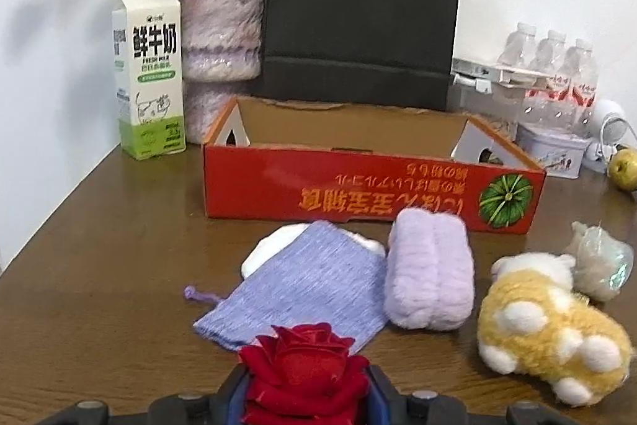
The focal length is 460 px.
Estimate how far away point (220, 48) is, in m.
0.538
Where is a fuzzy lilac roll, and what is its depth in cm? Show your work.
Pixel: (430, 261)
Endpoints: (387, 266), (473, 272)
Apparent size = sqrt((473 - 387)^2 + (272 - 266)^2) = 86 px
Physical size ≈ 5.7 cm
Distance from the camera = focal length * physical size / apparent size = 460 * 5.7 / 86 = 30.5 cm
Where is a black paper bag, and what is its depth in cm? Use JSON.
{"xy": [361, 1], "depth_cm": 53.3}
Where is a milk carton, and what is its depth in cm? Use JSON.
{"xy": [148, 20], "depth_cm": 48.1}
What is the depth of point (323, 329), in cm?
14.6
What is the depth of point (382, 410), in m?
0.111
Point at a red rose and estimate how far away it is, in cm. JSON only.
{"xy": [306, 390], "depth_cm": 12.9}
